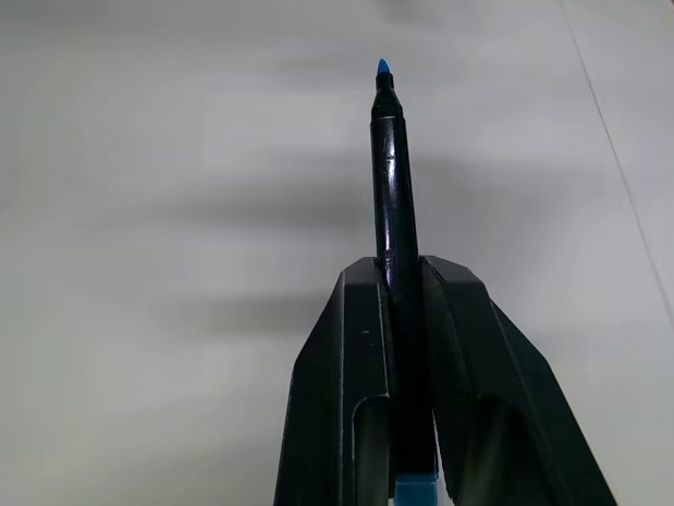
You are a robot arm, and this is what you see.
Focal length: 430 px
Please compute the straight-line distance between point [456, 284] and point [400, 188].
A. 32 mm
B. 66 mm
A
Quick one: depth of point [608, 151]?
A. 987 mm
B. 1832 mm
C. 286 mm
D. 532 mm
C
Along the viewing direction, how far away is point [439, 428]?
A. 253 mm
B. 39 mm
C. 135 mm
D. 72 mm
D
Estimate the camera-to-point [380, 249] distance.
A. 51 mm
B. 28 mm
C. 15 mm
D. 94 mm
D
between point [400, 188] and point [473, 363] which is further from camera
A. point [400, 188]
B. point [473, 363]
A
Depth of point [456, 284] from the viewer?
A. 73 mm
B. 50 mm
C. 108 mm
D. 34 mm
A
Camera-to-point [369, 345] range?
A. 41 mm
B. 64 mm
B
